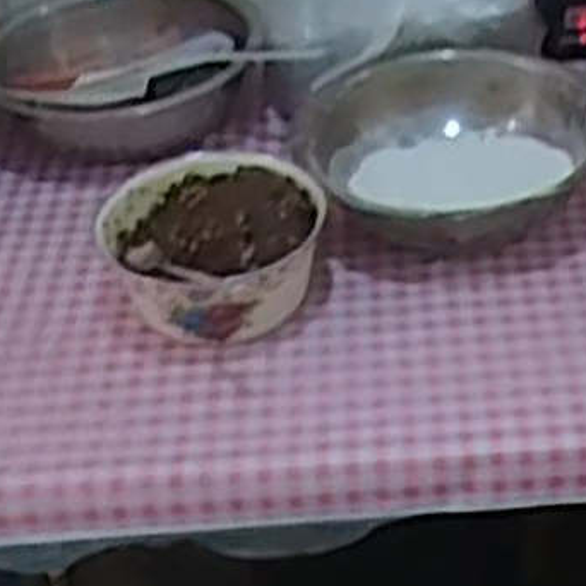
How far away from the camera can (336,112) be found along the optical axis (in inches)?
46.62

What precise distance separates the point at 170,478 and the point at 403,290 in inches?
10.24

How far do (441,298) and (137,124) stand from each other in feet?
1.15

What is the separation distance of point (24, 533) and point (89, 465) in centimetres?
6.6

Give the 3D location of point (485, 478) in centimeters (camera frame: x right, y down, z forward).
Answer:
(13.6, 13.2, 92.5)

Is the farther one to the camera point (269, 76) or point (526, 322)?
point (269, 76)

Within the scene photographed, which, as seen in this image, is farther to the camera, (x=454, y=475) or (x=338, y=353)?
(x=338, y=353)

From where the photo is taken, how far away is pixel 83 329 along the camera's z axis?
1096 millimetres

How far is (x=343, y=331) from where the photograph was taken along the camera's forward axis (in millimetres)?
1046

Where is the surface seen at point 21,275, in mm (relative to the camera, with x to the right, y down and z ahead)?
(-232, -15, 1169)

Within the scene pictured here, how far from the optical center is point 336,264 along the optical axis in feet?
3.70

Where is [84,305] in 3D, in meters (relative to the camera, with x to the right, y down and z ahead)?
(-0.172, 0.011, 1.123)

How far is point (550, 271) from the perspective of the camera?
108.6cm

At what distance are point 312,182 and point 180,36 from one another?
360 millimetres

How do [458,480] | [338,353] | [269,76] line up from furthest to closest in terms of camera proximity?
[269,76], [338,353], [458,480]

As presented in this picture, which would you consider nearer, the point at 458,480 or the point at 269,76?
the point at 458,480

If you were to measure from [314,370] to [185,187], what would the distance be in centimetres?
21.2

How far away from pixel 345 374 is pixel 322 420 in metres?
0.05

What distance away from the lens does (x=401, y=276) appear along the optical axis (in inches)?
43.32

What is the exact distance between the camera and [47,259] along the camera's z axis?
1179mm

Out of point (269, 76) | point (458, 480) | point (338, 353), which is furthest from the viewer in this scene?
point (269, 76)

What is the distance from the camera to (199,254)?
1025mm

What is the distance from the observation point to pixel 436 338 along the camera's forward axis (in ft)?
3.36
